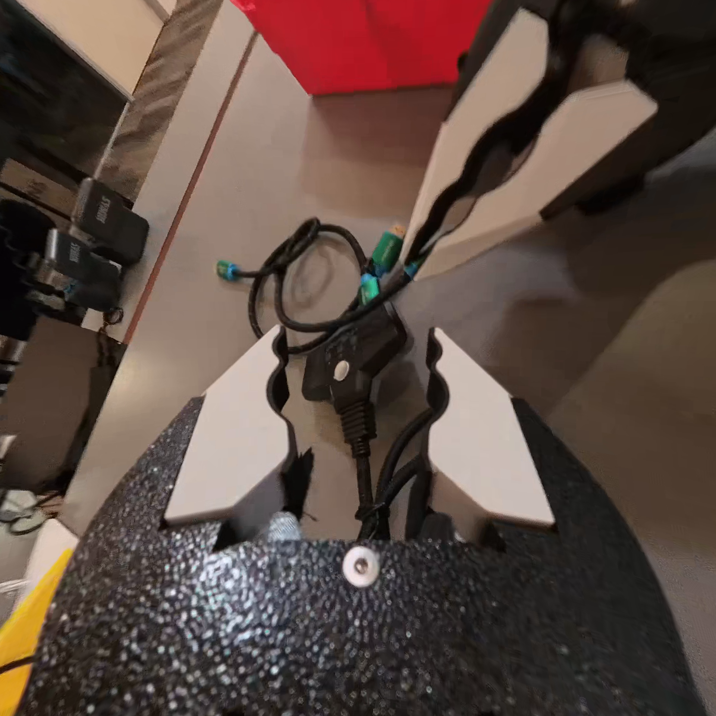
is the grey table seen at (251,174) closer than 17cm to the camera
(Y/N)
N
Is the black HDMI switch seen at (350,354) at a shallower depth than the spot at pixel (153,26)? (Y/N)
Y
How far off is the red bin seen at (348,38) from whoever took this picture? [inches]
roughly 10.3in
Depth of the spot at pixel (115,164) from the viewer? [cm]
roughly 279.2cm
